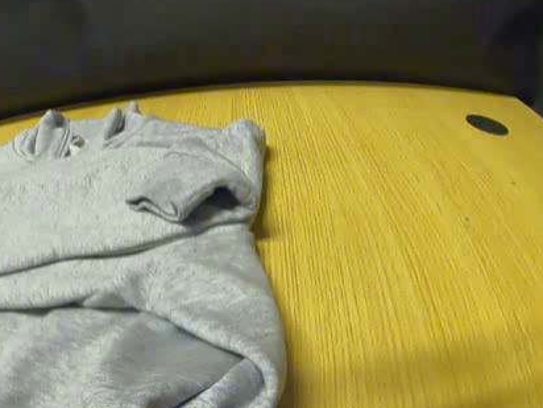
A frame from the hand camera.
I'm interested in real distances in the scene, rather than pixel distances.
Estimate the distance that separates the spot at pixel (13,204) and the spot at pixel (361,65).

51.0 cm.

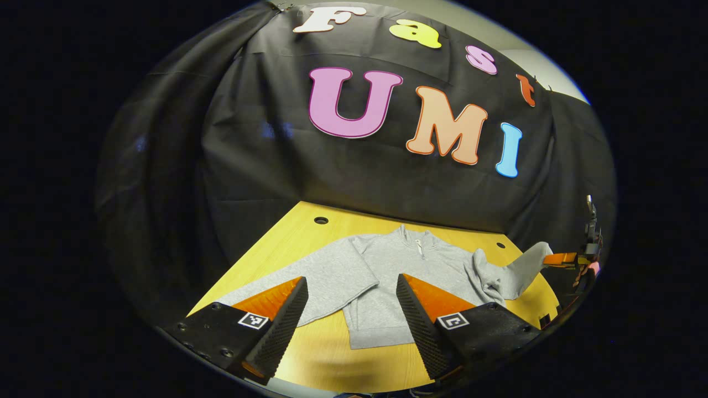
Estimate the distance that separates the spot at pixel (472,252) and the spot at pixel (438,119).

55.2 cm.

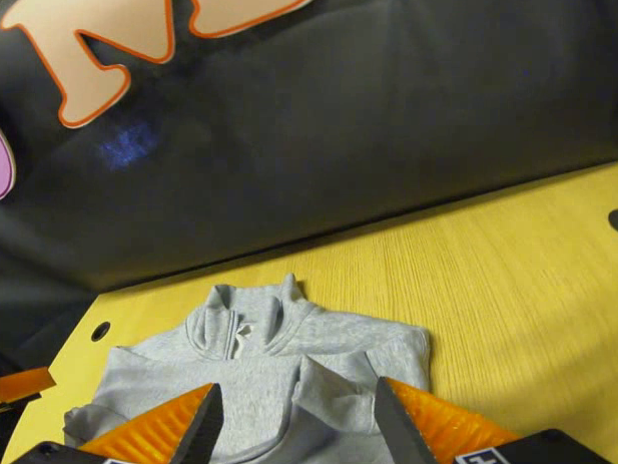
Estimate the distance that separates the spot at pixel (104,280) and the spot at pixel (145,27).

51.5 cm.

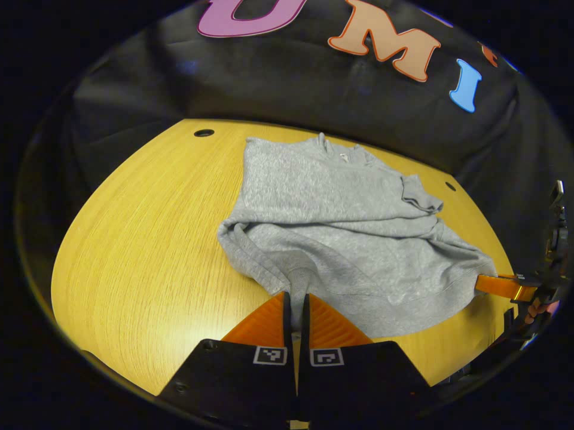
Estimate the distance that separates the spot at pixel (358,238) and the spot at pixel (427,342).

20.0 cm.

